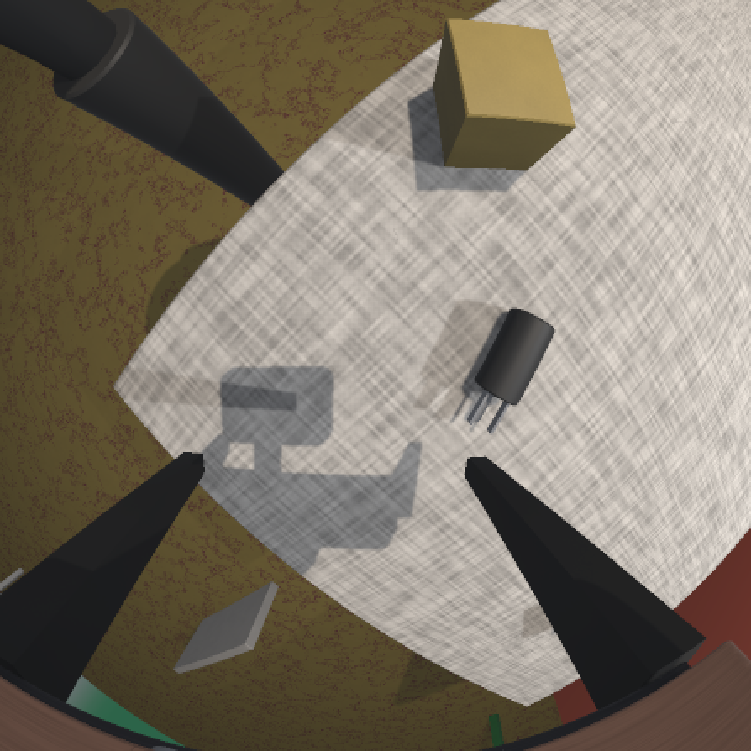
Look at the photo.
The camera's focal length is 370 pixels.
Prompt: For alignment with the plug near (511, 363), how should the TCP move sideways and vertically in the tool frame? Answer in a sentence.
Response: Relative to where the gripper currently aims, the plug near (511, 363) lies 82 millimetres to the right and 32 millimetres up.

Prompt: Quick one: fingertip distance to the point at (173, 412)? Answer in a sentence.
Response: The separation between the fingertips and the point at (173, 412) measures 138 millimetres.

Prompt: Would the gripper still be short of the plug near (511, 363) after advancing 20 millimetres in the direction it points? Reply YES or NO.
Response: YES

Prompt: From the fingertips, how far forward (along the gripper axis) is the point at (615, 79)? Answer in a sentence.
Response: Depth-wise, along the approach, the point at (615, 79) lies in front of the fingers by 51 millimetres.

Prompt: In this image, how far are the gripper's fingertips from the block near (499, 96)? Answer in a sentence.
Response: The gap from the gripper tips to the block near (499, 96) is around 157 millimetres.

